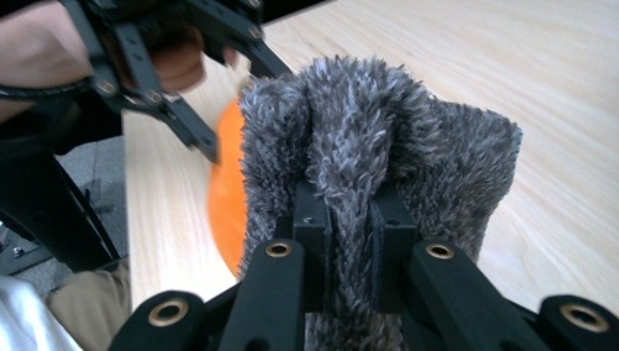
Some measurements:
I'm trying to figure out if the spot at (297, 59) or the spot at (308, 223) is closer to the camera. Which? spot at (308, 223)
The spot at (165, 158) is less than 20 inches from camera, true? yes
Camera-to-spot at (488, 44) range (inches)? 14.3
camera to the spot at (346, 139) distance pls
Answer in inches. 3.0
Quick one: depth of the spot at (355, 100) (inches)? 3.0
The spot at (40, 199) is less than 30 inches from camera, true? yes
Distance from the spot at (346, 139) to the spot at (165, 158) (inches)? 11.8
